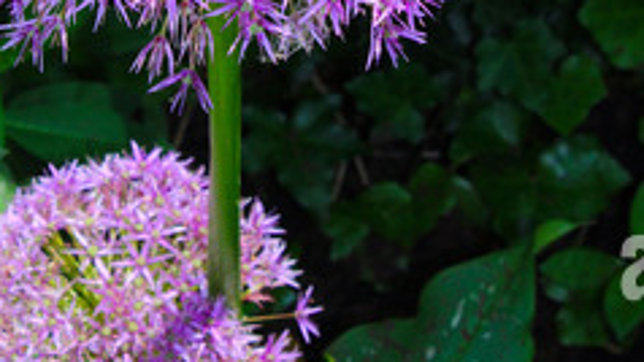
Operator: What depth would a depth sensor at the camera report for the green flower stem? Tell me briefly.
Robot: The green flower stem has a depth from the camera of 16.7 in.
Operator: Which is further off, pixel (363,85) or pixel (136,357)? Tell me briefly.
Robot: Between pixel (136,357) and pixel (363,85), the one that lies farther from the camera is pixel (363,85).
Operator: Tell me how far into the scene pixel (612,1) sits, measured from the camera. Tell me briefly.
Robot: Seen from the camera, pixel (612,1) lies at a depth of 26.1 in.
